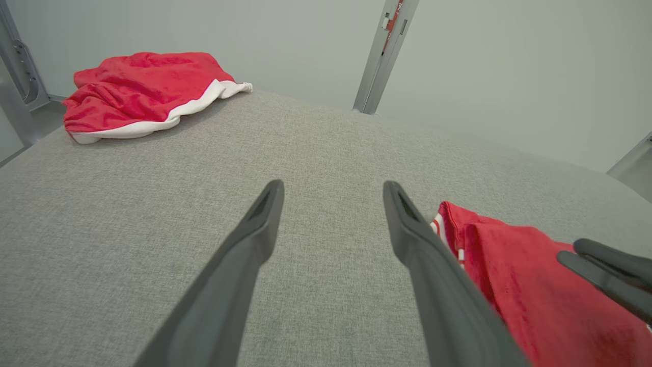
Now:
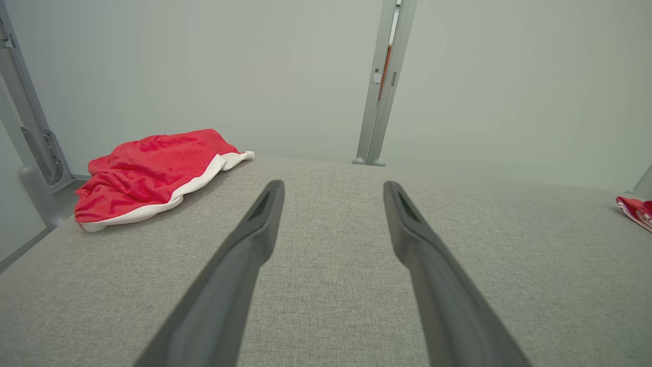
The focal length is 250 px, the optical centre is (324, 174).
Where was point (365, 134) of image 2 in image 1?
[365, 84]
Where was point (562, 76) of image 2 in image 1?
[570, 50]
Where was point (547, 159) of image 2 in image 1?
[536, 133]
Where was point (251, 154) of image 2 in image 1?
[249, 86]
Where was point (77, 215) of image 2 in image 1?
[67, 124]
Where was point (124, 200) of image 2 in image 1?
[117, 115]
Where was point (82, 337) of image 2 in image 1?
[82, 239]
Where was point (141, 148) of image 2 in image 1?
[132, 64]
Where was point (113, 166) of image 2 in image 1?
[102, 79]
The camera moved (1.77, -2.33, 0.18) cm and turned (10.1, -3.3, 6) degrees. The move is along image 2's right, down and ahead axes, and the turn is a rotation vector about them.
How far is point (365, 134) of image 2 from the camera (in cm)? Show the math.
In image 1: (365, 84)
Lens distortion: small
Without the rotation = (365, 84) rotated by (-10.1, 3.3, -6) degrees = (371, 126)
Disparity in y = 126 - 134 = -8 px, too small to triangulate
Depth: about 73.8 cm
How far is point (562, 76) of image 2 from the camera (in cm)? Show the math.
In image 1: (570, 50)
Lens distortion: too large to triangulate
Depth: about 64.7 cm
